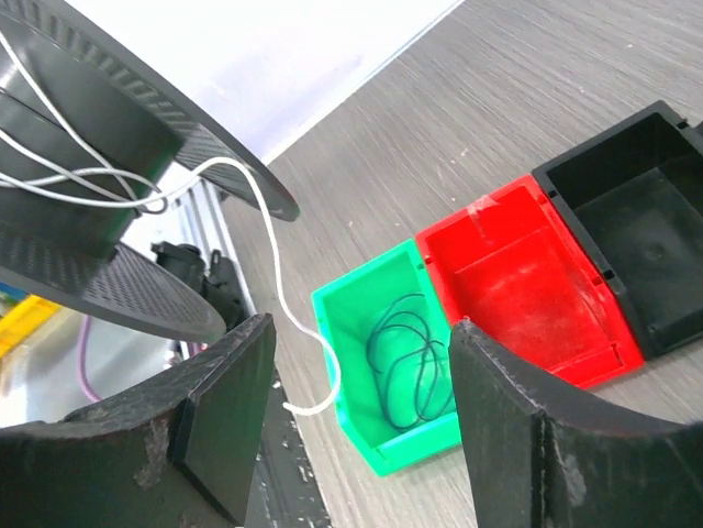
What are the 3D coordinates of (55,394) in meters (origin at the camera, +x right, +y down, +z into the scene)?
(-0.480, 0.211, 0.781)

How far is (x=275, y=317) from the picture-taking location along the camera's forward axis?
613mm

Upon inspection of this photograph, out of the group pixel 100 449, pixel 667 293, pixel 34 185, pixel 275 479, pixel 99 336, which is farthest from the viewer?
pixel 99 336

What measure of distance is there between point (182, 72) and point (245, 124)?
0.13 metres

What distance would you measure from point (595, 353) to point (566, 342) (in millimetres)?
54

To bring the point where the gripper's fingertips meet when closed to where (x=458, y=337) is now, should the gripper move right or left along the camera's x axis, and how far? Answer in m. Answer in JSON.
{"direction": "right", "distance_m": 0.027}

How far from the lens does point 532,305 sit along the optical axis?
445 mm

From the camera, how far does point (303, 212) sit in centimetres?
67.4

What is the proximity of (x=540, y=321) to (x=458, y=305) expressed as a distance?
0.08 meters

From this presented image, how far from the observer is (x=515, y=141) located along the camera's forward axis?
1.778 feet

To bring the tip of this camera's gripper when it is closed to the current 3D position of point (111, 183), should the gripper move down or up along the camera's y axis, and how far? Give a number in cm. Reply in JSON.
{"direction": "up", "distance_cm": 5.1}

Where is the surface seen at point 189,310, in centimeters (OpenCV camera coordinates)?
(-7.4, 2.1, 21.9)

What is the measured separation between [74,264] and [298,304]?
1.403ft

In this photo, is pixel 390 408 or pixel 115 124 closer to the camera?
pixel 115 124

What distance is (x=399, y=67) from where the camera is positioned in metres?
0.71

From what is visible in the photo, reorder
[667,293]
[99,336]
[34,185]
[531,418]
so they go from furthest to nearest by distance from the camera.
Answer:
1. [99,336]
2. [667,293]
3. [34,185]
4. [531,418]

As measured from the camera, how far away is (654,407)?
0.36 metres

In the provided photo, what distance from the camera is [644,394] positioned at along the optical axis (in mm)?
368

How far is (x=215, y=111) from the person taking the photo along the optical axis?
772 mm

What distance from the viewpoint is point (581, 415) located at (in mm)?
71

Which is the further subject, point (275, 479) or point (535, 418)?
point (275, 479)

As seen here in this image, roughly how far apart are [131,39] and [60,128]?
0.59m

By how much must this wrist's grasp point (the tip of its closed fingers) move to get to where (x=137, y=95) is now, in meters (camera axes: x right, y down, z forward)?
(-0.077, -0.078, 0.018)

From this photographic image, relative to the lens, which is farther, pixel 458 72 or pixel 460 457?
pixel 458 72

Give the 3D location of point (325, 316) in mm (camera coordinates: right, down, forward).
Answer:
(-25, 51, 467)

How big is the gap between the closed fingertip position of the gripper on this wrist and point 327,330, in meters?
0.31

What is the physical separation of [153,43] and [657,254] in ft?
2.23
